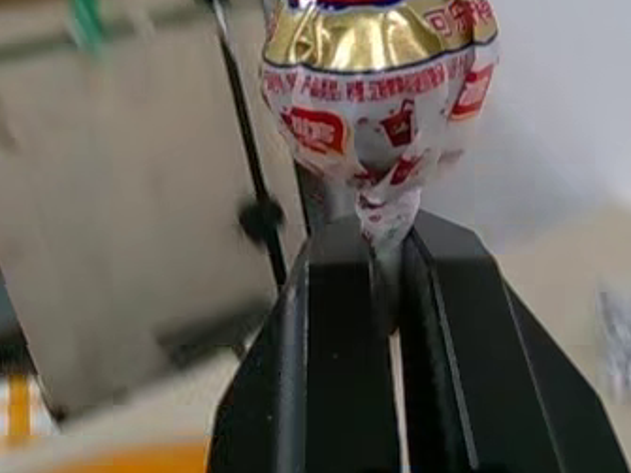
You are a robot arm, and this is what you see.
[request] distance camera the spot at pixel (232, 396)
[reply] roughly 6.7 cm
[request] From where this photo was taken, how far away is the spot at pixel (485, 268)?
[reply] roughly 7.8 cm
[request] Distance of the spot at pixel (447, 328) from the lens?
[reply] roughly 7.0 cm
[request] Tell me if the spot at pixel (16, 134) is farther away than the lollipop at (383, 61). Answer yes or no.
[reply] yes
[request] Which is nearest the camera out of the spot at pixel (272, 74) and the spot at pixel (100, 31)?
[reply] the spot at pixel (272, 74)
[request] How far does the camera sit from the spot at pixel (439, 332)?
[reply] roughly 7.0 cm
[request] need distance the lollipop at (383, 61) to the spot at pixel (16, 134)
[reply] roughly 88.5 cm
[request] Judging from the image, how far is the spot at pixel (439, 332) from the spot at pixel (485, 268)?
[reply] roughly 1.1 cm
